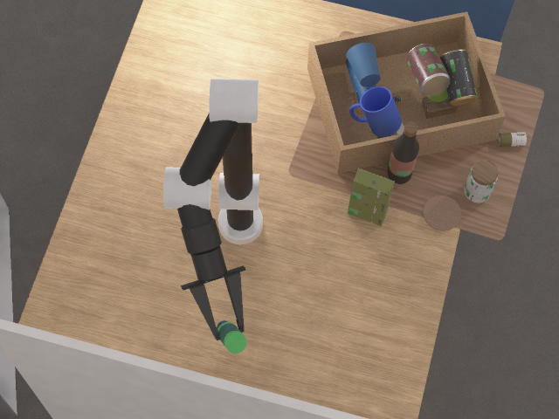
Prompt: Give me the range from the camera to the coaster near x=442, y=213.
Response: 2.65 meters.

Prompt: How far from the camera would you say point x=452, y=93 is?
Response: 2.65 meters.

Prompt: Can you tell how far the can near x=428, y=70 is from the camera?
Response: 2.62 meters.

Prompt: Point x=425, y=275 or point x=204, y=132: which one is nearer the camera?
Response: Point x=204, y=132.

